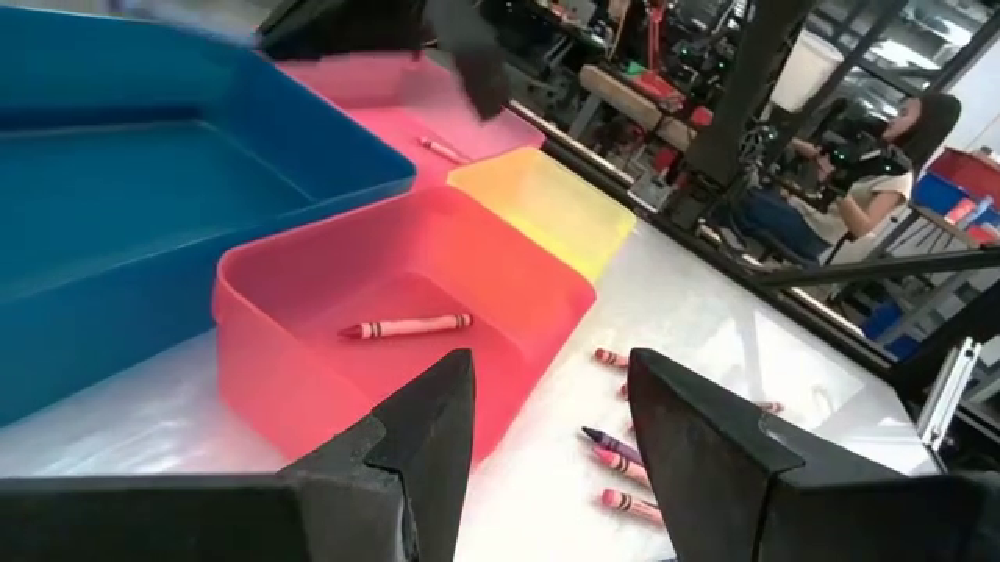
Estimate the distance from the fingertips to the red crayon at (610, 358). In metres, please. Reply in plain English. Measured at the fingertips, my distance to the red crayon at (610, 358) is 0.300 meters.
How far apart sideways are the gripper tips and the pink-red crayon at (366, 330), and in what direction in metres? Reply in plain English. With respect to the gripper tips, the lateral displacement of the pink-red crayon at (366, 330) is 0.090 meters left.
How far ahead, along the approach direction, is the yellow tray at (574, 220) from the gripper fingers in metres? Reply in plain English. Along the gripper's pointing direction, the yellow tray at (574, 220) lies ahead of the fingertips by 0.412 meters.
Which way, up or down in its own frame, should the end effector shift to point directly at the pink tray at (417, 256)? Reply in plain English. In the gripper's own frame, pointing straight at the pink tray at (417, 256) requires the gripper to move down.
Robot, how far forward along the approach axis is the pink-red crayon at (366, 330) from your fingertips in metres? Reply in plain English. Looking down the gripper's axis, the fingertips are behind the pink-red crayon at (366, 330) by 0.166 meters.
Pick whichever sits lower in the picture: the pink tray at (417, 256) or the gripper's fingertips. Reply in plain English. The gripper's fingertips are lower in the picture.
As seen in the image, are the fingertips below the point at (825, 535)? No.
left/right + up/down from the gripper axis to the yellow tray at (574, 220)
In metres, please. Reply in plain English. To line the gripper up with the yellow tray at (574, 220) in its own frame, it should move 0.059 meters right and 0.058 meters down.
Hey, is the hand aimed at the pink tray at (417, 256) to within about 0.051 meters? no
